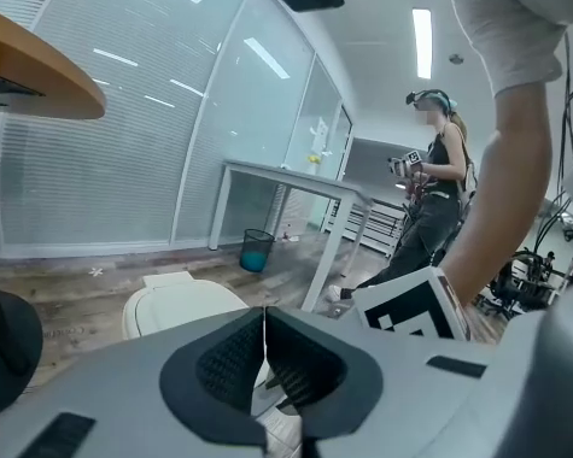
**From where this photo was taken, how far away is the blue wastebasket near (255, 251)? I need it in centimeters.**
133.0 cm

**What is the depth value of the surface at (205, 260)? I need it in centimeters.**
123.3 cm

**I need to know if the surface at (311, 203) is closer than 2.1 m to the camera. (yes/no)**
No

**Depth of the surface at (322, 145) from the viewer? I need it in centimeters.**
255.5 cm

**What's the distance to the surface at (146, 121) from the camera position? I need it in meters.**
0.746 m

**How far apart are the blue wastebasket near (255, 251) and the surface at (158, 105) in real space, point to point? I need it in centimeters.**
115.5 cm

